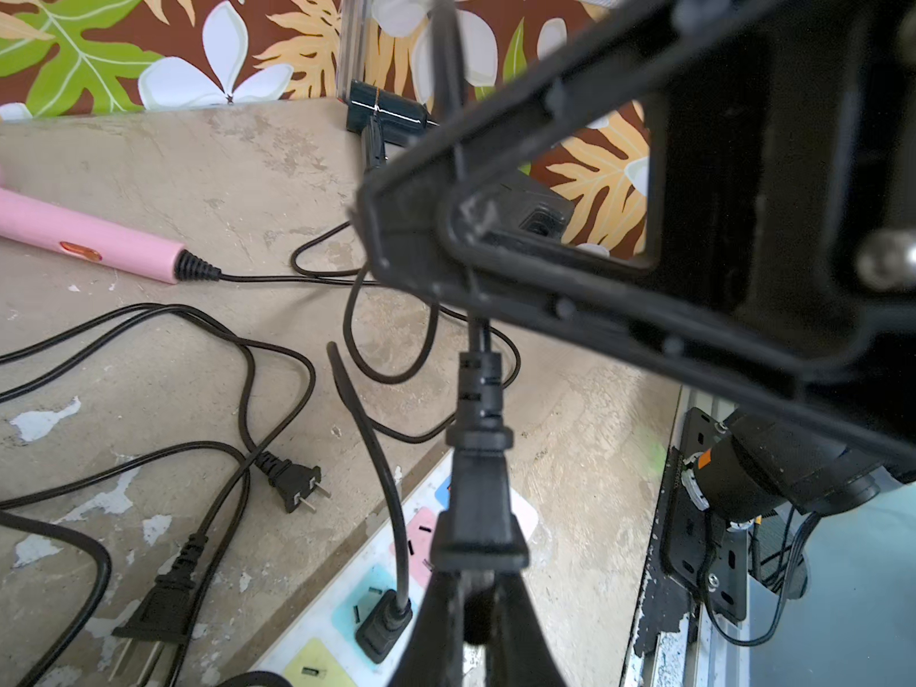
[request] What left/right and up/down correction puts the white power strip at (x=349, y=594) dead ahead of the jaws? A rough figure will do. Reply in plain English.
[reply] Translate 0.07 m left and 0.12 m down.
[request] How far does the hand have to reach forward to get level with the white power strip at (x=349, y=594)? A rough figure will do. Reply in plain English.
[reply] Approximately 0.06 m.
